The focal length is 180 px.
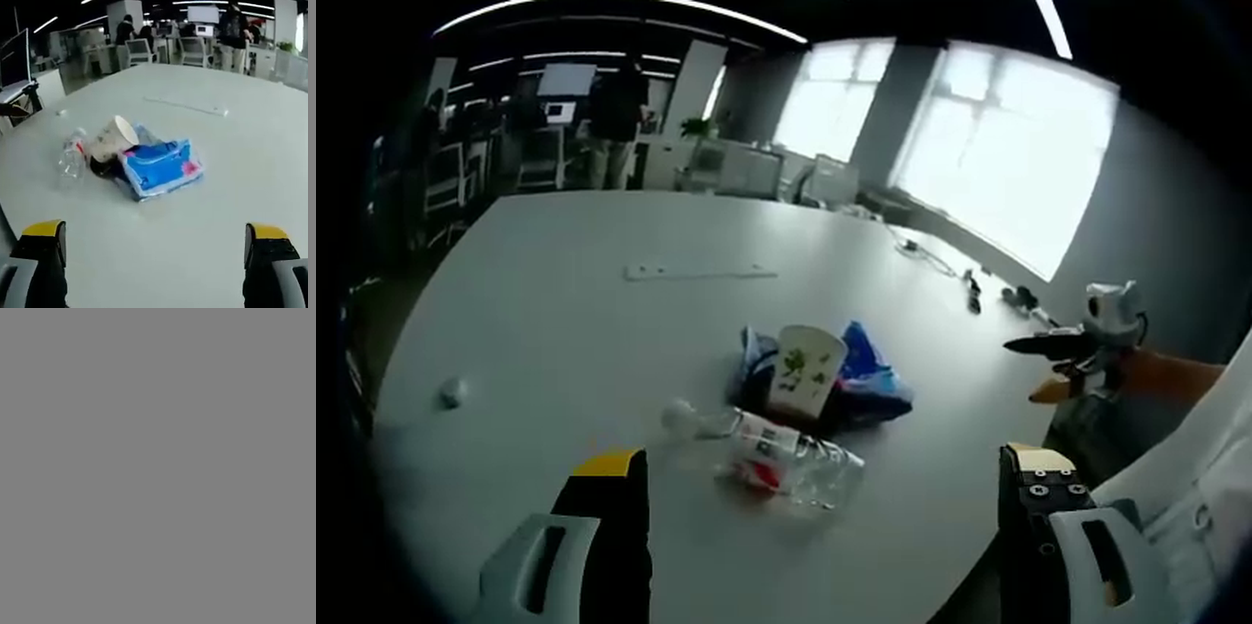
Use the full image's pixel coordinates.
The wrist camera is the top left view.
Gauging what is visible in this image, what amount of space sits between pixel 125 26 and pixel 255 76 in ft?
8.653

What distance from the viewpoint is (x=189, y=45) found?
237.8cm

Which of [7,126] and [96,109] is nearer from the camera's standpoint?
[96,109]

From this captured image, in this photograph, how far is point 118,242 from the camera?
23.2cm

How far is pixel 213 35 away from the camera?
2691 millimetres

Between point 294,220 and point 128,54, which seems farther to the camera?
point 128,54

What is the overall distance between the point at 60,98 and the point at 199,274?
236.0 centimetres

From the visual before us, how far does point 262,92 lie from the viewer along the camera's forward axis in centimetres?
64.3

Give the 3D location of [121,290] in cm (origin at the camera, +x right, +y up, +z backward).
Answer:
(-4.1, -17.9, -17.5)

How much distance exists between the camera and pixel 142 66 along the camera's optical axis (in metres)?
1.103

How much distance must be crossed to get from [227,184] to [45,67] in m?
5.130

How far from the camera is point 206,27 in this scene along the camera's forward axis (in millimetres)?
2628

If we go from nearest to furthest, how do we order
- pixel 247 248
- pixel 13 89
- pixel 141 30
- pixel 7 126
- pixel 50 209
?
pixel 247 248
pixel 50 209
pixel 13 89
pixel 7 126
pixel 141 30

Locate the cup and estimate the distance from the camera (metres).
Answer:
[112, 137], 0.309 metres

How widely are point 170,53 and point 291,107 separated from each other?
11.166 ft

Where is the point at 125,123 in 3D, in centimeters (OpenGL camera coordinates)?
(-5.7, 6.1, -34.6)

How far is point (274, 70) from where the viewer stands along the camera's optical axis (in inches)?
64.77

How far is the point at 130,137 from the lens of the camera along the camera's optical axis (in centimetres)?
32.4
